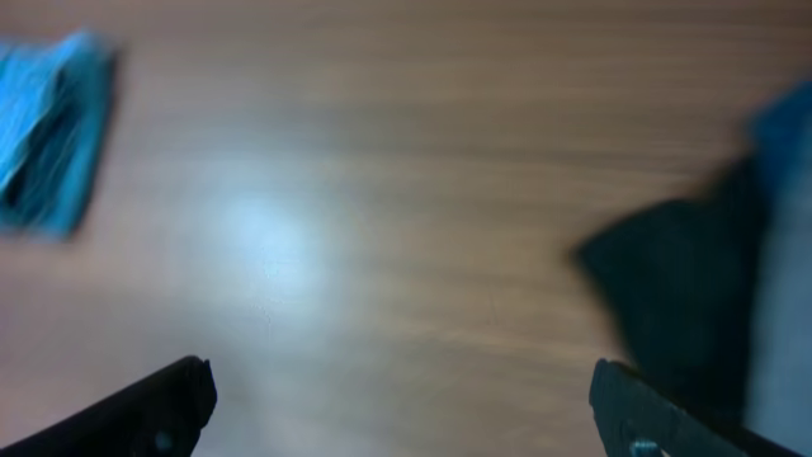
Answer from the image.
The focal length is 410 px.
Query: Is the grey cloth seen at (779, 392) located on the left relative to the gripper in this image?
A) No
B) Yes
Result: A)
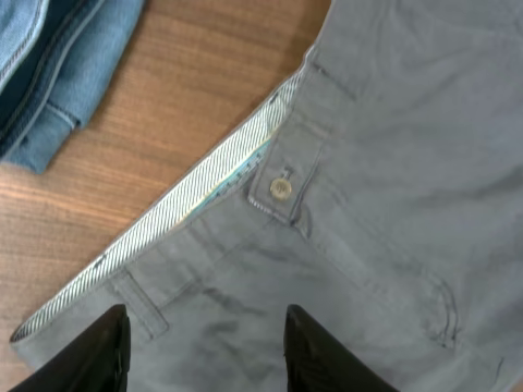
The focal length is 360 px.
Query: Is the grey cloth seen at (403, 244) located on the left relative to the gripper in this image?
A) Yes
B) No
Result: B)
